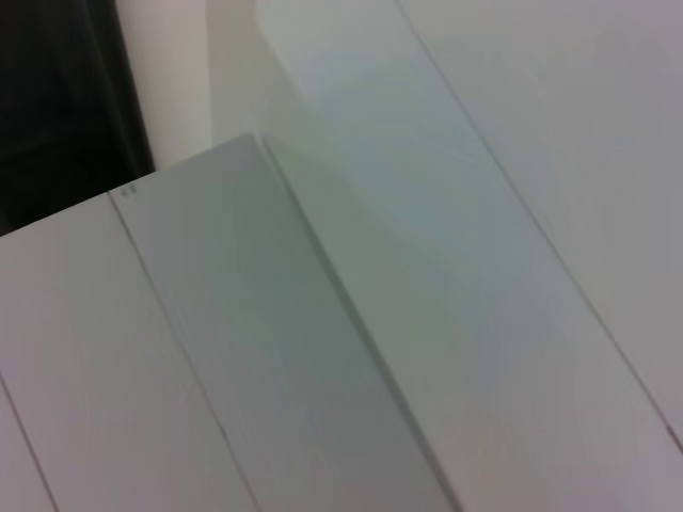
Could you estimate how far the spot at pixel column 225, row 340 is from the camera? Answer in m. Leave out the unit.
1.38
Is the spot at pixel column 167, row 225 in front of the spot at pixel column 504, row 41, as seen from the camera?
No.
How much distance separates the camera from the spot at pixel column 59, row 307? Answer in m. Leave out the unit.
1.38
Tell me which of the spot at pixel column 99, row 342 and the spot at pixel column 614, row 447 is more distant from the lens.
spot at pixel column 99, row 342
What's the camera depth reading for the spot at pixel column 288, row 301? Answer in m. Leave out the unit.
1.40
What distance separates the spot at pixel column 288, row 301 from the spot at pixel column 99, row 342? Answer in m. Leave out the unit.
0.40
